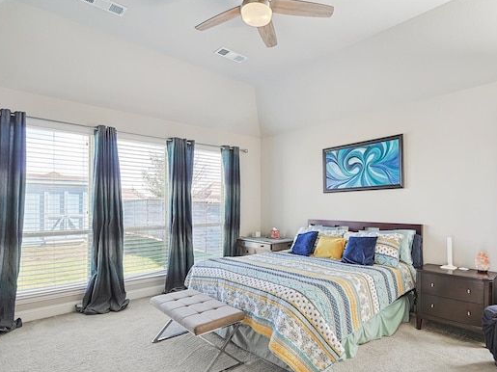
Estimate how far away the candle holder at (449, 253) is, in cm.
348.6
